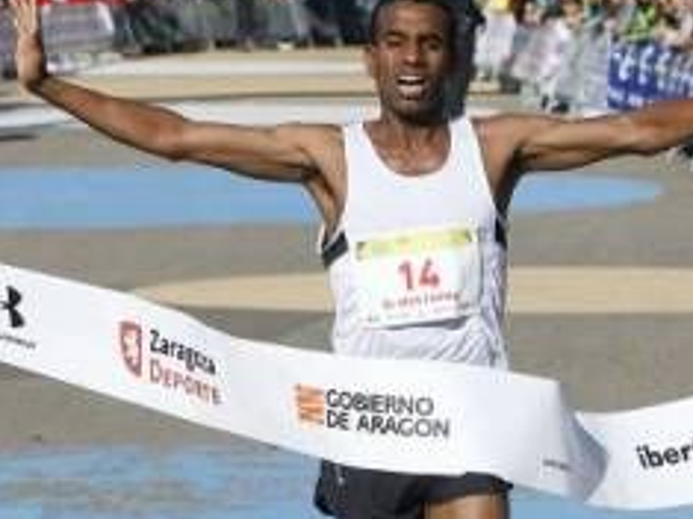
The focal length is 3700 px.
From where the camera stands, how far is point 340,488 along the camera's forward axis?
26.4 feet

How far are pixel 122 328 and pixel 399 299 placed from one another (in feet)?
3.16

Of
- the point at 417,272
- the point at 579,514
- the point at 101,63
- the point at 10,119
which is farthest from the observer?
the point at 101,63

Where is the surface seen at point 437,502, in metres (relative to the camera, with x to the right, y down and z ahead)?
(0.20, 0.52, 7.91)

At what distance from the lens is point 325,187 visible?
8.10 meters

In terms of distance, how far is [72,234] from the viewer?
25.4 meters

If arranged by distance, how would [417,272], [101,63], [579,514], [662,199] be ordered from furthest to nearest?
[101,63], [662,199], [579,514], [417,272]

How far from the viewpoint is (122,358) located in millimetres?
8671

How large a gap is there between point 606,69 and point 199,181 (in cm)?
743

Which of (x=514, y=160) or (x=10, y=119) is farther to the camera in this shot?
(x=10, y=119)

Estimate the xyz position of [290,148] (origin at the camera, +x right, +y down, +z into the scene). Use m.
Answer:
(-0.12, -0.24, 8.10)

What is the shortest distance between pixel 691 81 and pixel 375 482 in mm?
23507

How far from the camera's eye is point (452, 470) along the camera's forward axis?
7.78 meters

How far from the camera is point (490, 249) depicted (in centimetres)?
794

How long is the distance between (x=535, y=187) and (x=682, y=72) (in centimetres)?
254

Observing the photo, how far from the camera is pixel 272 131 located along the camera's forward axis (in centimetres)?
821

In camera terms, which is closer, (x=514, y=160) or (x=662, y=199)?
(x=514, y=160)

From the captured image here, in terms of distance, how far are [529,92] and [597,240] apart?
68.1 ft

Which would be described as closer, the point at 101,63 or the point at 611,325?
the point at 611,325

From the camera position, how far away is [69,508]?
13.3 meters

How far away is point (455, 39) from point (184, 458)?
22.5 feet

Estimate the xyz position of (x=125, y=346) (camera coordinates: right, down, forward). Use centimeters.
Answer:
(-52, 20, 866)

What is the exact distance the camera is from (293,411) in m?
8.22
